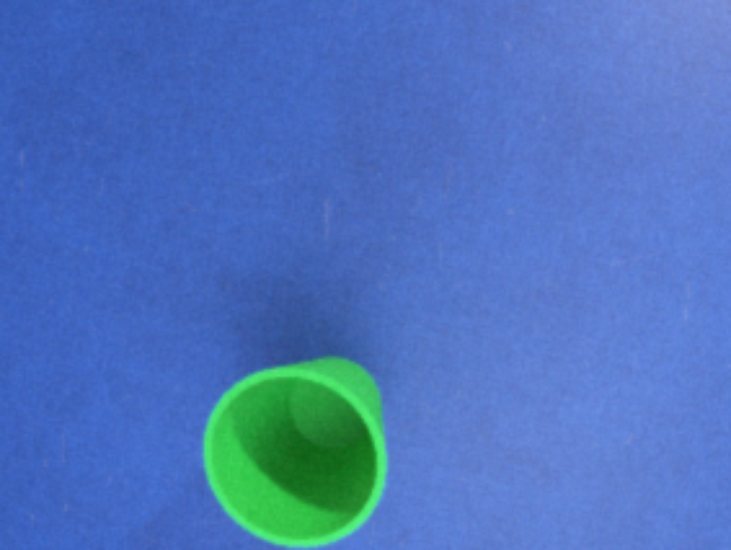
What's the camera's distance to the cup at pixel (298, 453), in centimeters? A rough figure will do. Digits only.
30

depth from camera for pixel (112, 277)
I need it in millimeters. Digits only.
332

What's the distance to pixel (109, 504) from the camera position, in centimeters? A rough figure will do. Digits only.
34

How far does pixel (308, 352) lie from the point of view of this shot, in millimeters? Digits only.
320

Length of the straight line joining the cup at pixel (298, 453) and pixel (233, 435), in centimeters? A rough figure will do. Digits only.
6

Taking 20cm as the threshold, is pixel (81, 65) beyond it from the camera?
Yep

